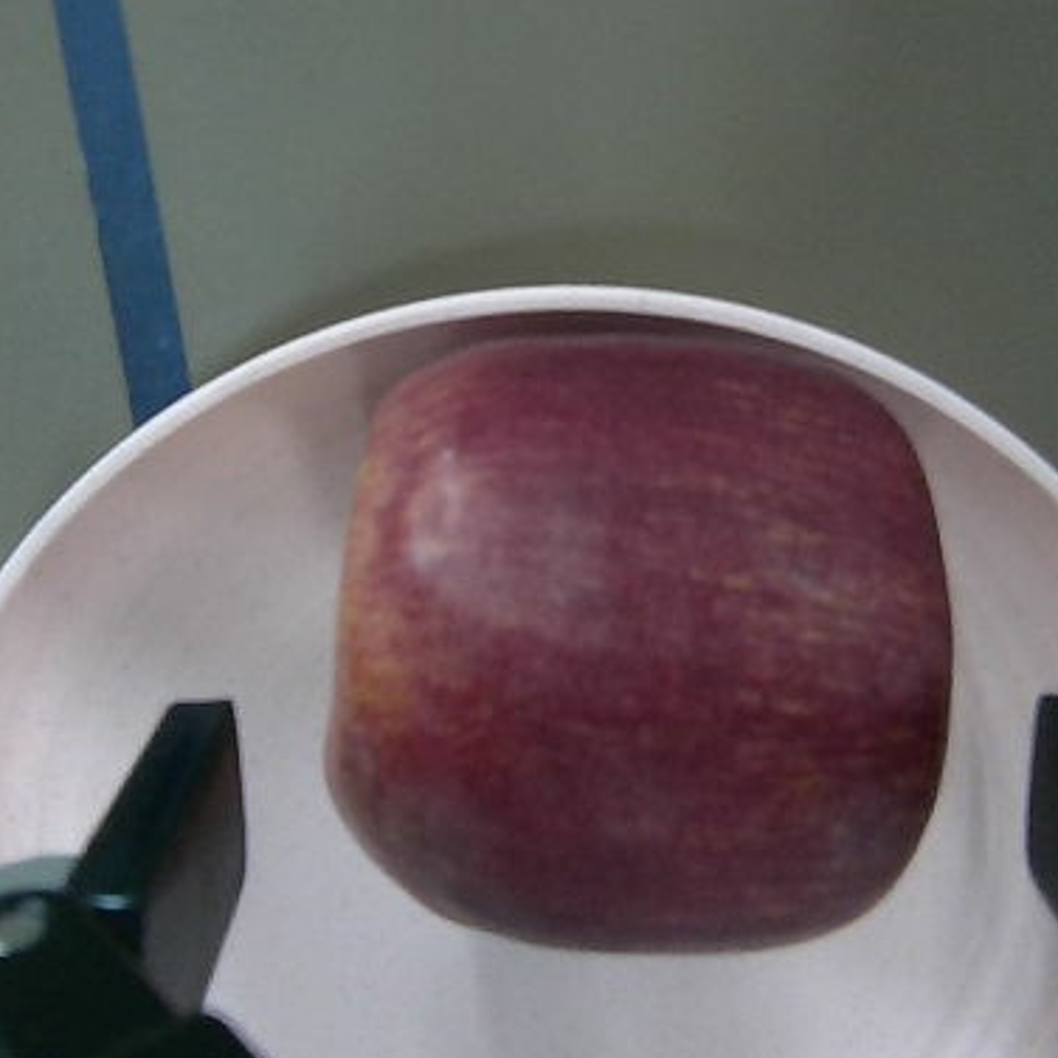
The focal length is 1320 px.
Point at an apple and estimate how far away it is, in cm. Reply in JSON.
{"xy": [642, 662], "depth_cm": 12.9}
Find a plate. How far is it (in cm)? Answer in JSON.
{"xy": [181, 578], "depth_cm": 19.7}
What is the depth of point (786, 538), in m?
0.13
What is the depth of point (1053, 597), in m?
0.19
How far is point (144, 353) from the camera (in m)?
0.20
